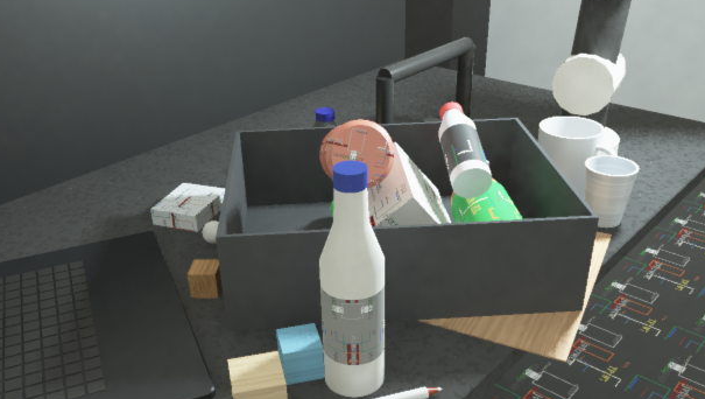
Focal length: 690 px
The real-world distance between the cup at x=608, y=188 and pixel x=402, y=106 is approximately 57.2 centimetres.
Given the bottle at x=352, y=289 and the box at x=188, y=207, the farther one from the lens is the box.
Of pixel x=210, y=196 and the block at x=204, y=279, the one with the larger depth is pixel x=210, y=196.
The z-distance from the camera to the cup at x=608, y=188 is 92.3 centimetres.
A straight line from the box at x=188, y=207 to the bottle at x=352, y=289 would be 44.0 centimetres long.
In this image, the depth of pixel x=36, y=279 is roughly 84.1 centimetres.
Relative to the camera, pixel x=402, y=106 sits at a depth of 141.3 centimetres.
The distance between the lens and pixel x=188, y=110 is 127.2 centimetres.
